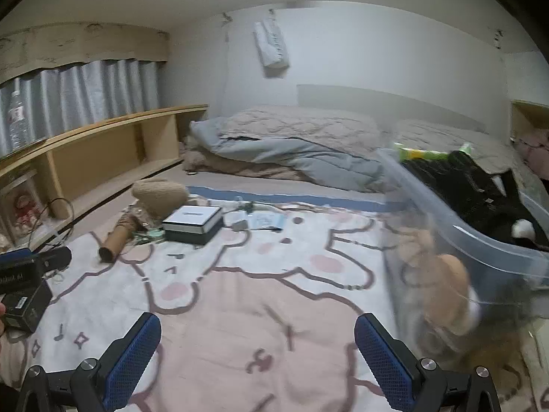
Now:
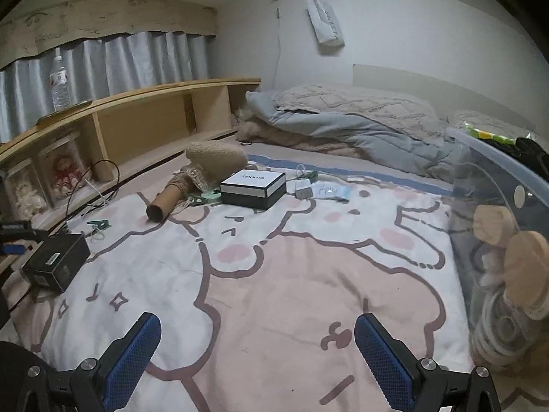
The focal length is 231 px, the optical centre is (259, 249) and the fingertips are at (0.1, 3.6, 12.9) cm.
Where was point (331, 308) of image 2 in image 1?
[256, 337]
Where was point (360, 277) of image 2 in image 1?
[285, 306]
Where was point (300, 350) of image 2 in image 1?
[229, 375]
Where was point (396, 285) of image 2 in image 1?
[320, 310]
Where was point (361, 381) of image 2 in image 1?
[282, 398]
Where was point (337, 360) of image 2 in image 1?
[260, 382]
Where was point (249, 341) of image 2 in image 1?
[186, 369]
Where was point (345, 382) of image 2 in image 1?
[266, 400]
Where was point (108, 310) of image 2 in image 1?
[73, 348]
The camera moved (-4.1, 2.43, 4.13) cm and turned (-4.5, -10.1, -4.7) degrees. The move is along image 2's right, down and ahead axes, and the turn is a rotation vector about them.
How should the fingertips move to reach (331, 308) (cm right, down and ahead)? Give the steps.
Match in image 1: (256, 337)
Lens distortion: too large to triangulate
Depth by eye ≈ 23.4 cm
Right of the camera ≈ 7.8 cm
Down from the camera ≈ 6.4 cm
Offset = (right, down, depth) - fingertips = (7.8, 6.4, 23.4) - (0.1, 3.6, 12.9) = (7.7, 2.8, 10.5) cm
Would closing now pinch that exact spot? no
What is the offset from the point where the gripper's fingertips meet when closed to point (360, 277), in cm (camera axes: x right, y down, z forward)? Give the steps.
Match in image 1: (285, 306)
Lens distortion: too large to triangulate
Depth by eye ≈ 26.5 cm
Right of the camera ≈ 12.5 cm
Down from the camera ≈ 3.5 cm
Offset = (right, down, depth) - fingertips = (12.5, 3.5, 26.5) - (0.1, 3.6, 12.9) = (12.4, -0.1, 13.6) cm
Would closing now pinch that exact spot? no
